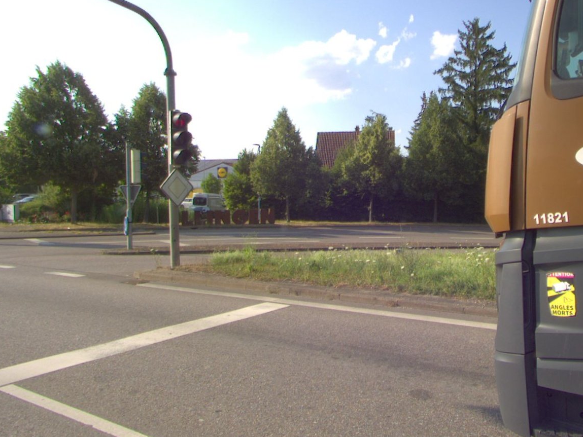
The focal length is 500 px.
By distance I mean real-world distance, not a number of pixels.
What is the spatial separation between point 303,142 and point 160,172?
10.6 meters

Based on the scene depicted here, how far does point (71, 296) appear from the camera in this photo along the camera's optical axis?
8.96 m

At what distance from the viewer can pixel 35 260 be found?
14.9m

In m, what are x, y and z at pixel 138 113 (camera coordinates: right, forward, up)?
(-9.87, 33.85, 6.62)

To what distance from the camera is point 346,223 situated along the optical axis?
40041mm

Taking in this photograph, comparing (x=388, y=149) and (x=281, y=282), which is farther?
(x=388, y=149)

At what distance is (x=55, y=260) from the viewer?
14703mm

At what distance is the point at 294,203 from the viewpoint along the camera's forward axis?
1691 inches

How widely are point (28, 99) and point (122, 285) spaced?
2635cm

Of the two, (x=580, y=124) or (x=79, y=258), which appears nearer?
(x=580, y=124)

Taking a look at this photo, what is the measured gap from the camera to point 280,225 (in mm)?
35730

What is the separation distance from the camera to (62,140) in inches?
1230

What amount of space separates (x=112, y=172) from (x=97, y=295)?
24.7 meters

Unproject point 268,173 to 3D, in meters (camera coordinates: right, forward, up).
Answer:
(-1.56, 36.39, 3.12)

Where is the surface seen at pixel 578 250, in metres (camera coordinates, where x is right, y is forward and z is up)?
(1.45, 2.38, -0.16)

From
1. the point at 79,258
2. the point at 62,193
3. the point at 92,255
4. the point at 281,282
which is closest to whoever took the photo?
the point at 281,282

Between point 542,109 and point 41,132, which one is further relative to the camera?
point 41,132

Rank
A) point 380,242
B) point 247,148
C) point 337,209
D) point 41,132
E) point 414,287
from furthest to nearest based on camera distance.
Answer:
point 247,148, point 337,209, point 41,132, point 380,242, point 414,287

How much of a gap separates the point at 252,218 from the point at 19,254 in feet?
66.7

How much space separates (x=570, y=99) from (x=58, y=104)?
33.2 metres

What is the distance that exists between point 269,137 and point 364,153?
756 centimetres

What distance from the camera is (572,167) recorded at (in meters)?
2.45

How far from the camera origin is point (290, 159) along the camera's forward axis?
36.4m
